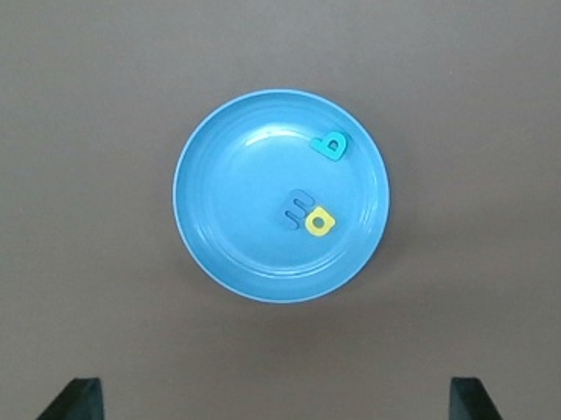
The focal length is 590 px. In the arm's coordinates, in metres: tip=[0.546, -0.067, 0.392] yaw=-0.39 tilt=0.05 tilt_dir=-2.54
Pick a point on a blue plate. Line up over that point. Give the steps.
Blue plate: at (282, 181)
Going straight down, the gripper lands at: (315, 182)
Offset right in the image: about -0.031 m
Offset up in the image: about 0.001 m
Image right, in the arm's axes = (cos(yaw), sin(yaw)) = (cos(-0.39), sin(-0.39)) = (0.925, -0.380)
Image up, in the arm's axes = (-sin(yaw), cos(yaw)) = (0.380, 0.925)
Move = offset right * image right + offset up * image up = -0.031 * (0.925, -0.380) + 0.001 * (0.380, 0.925) = (-0.028, 0.013) m
Goal = tip + move = (0.546, -0.067) + (-0.028, 0.013) = (0.518, -0.054) m
Distance to move = sqrt((-0.028)^2 + 0.013^2) = 0.031 m
Already lined up (within 0.02 m)? 0.031 >= 0.02, so no
